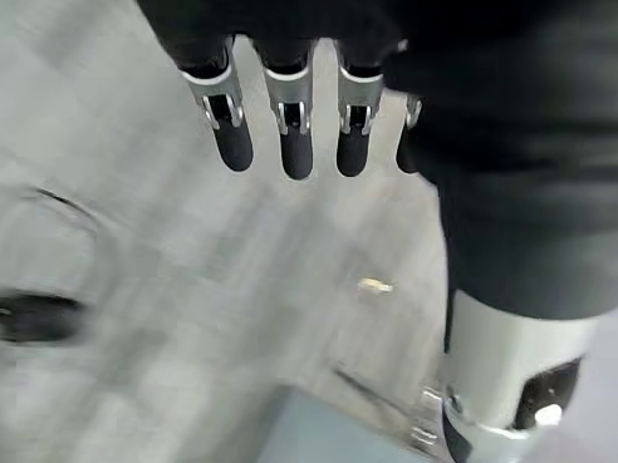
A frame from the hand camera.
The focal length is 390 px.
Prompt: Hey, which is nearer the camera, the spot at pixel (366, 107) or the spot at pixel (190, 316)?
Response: The spot at pixel (366, 107)

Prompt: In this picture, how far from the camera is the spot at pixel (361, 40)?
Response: About 7.3 centimeters

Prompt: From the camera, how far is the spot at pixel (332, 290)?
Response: About 94.6 centimeters

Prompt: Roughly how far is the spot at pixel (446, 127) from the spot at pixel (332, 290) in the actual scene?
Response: About 89.8 centimeters

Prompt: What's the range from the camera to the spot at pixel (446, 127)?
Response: About 6.3 centimeters

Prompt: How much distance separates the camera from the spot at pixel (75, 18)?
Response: About 61.3 centimeters

